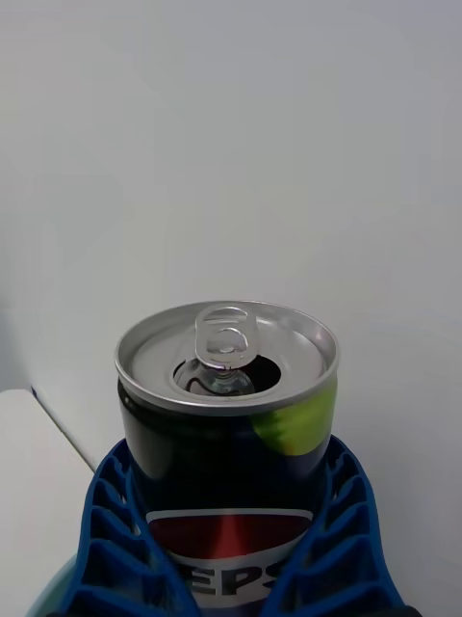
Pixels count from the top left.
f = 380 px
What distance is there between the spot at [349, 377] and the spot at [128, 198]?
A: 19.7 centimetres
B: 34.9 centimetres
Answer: A
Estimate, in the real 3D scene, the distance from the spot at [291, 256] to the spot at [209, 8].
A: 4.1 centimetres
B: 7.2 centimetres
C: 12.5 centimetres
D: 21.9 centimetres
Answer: C
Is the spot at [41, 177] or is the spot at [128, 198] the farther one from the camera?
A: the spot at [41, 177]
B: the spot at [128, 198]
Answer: A
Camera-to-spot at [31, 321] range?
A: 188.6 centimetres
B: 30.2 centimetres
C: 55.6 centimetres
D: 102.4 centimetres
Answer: C
